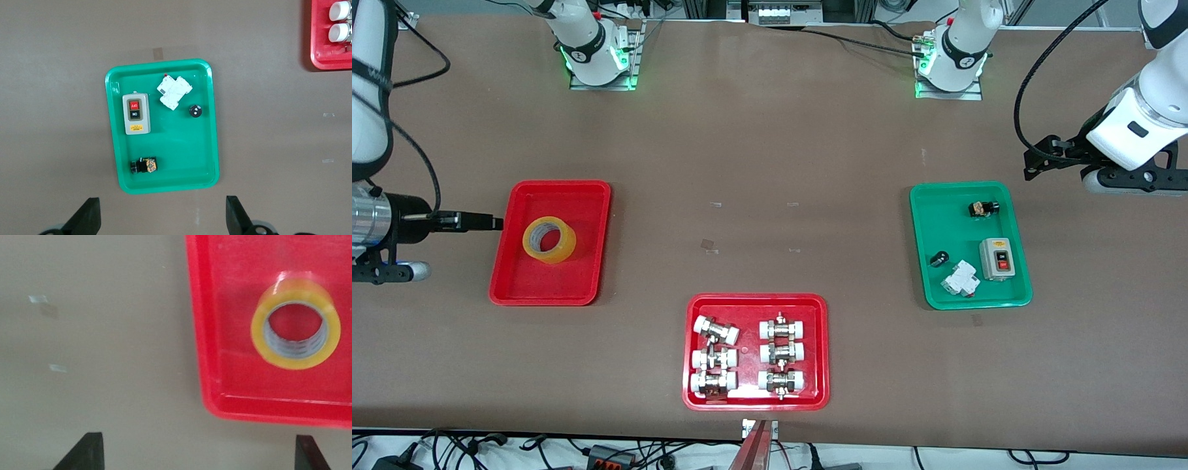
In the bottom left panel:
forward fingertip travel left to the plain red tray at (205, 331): 12.1 inches
